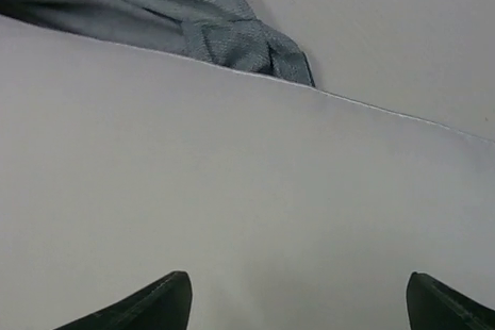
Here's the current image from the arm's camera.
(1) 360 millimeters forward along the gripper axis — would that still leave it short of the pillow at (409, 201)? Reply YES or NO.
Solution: NO.
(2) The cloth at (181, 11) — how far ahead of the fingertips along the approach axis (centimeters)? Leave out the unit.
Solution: 31.6
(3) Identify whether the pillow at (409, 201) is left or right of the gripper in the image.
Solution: right
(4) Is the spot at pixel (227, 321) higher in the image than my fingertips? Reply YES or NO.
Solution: NO.
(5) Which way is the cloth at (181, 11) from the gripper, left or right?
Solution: left
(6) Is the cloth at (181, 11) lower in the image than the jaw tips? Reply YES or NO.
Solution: NO.
